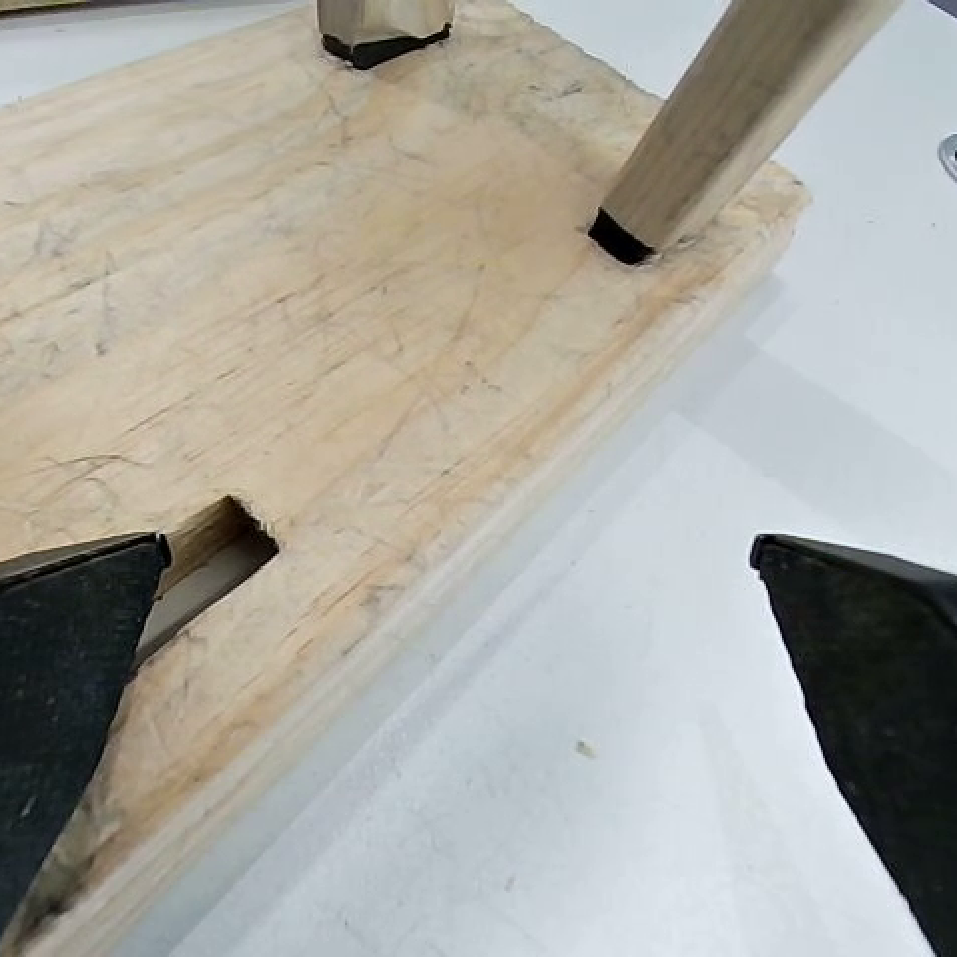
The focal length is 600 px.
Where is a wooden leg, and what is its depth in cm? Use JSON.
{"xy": [772, 58], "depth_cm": 11.6}
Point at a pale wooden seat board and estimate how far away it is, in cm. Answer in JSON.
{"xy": [276, 278], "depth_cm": 13.7}
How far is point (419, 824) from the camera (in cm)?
11.0
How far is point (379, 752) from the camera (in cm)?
11.4
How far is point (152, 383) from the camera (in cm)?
12.1
